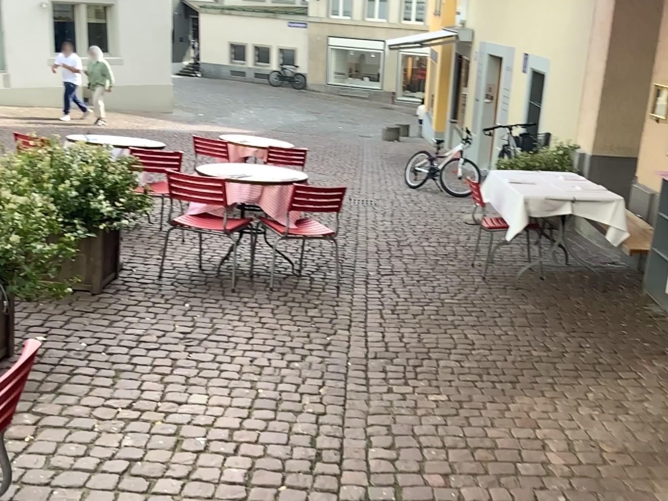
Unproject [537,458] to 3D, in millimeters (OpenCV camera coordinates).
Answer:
(789, 808, 3119)

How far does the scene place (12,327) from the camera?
3868 mm

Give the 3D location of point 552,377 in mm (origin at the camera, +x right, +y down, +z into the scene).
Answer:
(1108, 644, 4086)

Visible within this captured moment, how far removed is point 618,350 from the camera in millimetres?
4575

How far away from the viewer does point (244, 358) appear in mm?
4172

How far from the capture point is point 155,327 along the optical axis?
179 inches

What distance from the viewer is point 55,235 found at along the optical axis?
411 cm

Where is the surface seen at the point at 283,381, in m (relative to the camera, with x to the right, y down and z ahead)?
(-0.24, 0.62, 3.90)

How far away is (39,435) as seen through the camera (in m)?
3.06

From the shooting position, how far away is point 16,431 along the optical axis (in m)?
3.06

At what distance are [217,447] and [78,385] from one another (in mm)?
845

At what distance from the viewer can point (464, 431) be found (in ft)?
11.1

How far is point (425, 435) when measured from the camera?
3.33m
